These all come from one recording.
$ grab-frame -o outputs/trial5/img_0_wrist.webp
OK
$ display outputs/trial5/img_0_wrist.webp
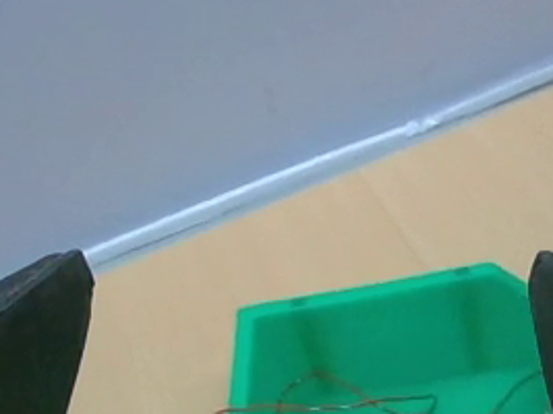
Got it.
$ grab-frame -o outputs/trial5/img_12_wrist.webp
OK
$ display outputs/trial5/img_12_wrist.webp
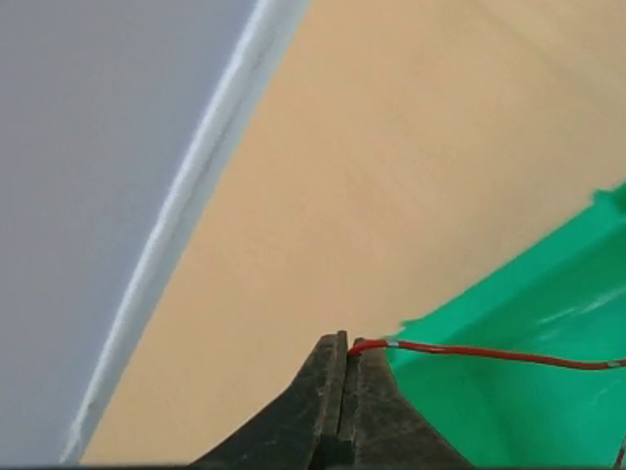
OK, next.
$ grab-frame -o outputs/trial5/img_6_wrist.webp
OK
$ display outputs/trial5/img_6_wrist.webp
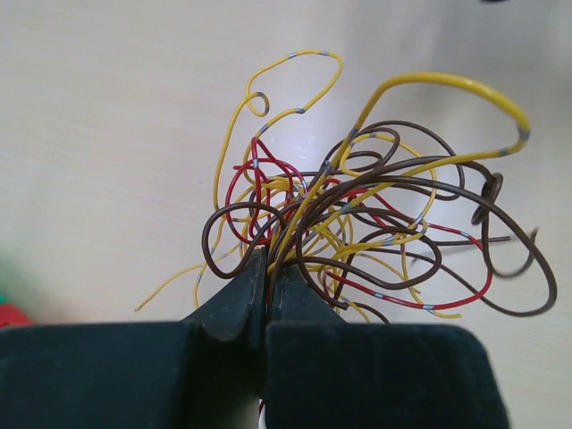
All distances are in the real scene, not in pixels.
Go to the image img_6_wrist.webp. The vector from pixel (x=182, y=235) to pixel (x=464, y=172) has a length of 22 centimeters.
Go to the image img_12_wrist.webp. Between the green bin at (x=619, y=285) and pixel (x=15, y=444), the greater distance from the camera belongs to pixel (x=15, y=444).
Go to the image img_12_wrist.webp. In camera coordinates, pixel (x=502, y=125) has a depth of 26 centimeters.
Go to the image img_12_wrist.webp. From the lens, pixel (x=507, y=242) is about 26 centimeters away.
